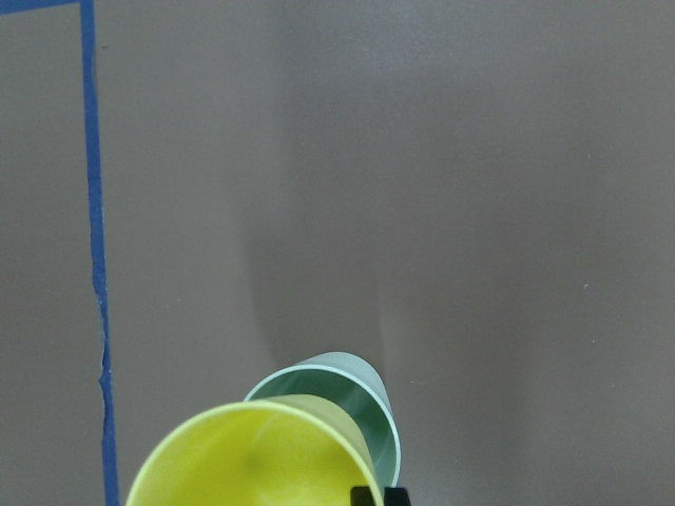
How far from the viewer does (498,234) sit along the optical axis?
0.29 m

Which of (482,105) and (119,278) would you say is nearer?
(482,105)

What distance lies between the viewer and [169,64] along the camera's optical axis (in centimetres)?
31.2

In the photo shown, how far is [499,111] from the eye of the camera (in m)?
0.28

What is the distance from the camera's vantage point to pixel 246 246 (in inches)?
12.07

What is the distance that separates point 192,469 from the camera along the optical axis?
0.18 m

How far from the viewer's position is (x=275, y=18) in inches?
11.91

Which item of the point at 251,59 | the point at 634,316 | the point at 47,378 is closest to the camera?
the point at 634,316

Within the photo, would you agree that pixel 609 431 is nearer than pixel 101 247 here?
Yes

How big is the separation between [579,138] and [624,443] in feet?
0.58

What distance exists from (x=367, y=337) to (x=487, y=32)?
19.5 centimetres

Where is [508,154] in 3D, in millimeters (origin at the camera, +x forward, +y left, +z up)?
(285, -100, 57)

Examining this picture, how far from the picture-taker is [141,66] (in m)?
0.32

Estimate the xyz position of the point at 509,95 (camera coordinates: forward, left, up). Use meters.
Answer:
(0.285, -0.101, 0.091)

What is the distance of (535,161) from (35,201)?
32.1cm

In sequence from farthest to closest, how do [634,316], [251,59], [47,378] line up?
1. [47,378]
2. [251,59]
3. [634,316]

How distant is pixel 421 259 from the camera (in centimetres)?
29.2

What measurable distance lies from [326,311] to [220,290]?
0.07 meters

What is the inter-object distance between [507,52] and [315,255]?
0.17 m

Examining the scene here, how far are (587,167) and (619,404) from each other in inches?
5.41

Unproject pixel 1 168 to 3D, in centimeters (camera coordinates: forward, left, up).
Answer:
(32.9, 22.8, 5.6)

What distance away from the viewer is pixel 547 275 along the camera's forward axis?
0.28m

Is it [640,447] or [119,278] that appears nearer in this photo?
[640,447]
